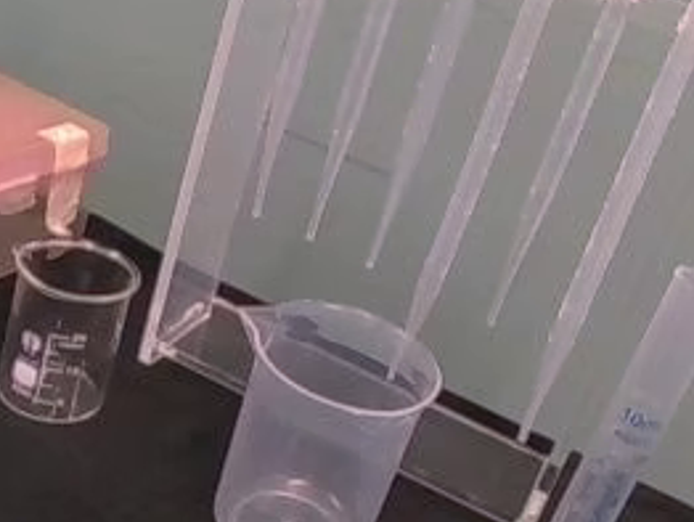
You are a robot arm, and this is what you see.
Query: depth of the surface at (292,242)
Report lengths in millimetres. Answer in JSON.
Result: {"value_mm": 718}
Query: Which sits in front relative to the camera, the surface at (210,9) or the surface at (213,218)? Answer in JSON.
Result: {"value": "surface at (213,218)"}
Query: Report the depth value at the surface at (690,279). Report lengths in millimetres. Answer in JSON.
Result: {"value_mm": 260}
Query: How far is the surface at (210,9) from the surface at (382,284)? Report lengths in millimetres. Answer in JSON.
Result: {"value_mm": 217}
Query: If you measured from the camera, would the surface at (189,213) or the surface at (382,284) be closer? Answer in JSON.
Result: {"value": "surface at (189,213)"}
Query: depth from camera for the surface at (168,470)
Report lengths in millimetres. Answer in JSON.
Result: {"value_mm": 340}
